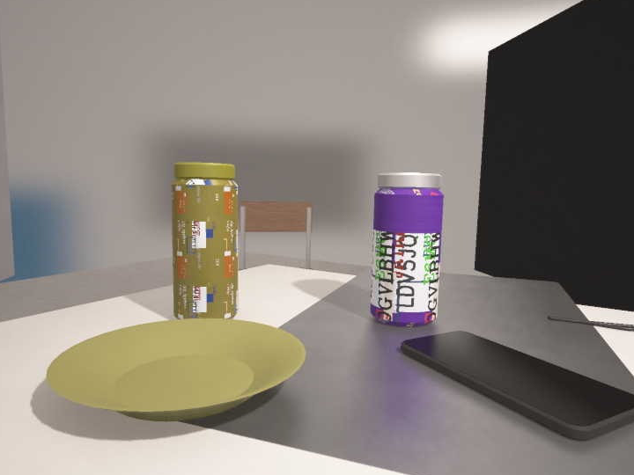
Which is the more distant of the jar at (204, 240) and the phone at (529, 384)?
the jar
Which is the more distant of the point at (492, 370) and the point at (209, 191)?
the point at (209, 191)
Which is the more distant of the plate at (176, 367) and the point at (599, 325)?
the point at (599, 325)
